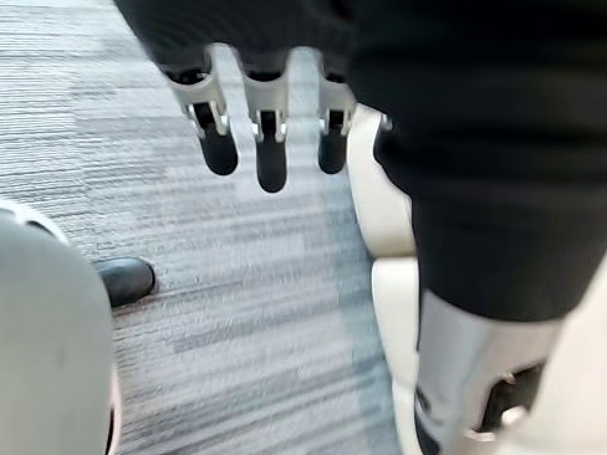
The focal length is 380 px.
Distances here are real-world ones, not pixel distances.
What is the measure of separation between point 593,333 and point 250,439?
491 millimetres

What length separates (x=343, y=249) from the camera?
26.67 inches

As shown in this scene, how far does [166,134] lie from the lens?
597 millimetres

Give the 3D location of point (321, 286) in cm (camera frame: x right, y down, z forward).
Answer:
(3.3, 10.3, 65.3)

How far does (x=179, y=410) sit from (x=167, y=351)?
90 mm

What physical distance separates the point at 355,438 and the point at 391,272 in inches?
12.47

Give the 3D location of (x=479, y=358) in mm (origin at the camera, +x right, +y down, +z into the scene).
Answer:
(33, 24, 68)

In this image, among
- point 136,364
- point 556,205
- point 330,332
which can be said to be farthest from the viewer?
point 330,332

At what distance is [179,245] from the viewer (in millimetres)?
584

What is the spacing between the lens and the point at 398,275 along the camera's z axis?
1.734 ft

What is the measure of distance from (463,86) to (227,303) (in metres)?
0.580

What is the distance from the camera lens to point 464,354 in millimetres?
69

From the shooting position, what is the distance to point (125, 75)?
1.927 ft

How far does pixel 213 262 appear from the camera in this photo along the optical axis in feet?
1.961

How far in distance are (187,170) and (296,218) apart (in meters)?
0.193

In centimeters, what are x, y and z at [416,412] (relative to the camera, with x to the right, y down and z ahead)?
(2.7, 4.4, 8.7)

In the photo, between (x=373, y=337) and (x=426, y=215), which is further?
(x=373, y=337)

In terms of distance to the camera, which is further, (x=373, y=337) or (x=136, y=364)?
(x=373, y=337)

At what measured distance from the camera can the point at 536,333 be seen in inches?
2.50

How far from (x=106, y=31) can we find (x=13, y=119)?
0.185 m

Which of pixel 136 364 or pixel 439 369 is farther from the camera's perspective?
pixel 136 364

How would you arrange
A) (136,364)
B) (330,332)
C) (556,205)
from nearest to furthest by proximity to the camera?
(556,205) → (136,364) → (330,332)

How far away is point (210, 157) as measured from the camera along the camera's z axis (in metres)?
0.178
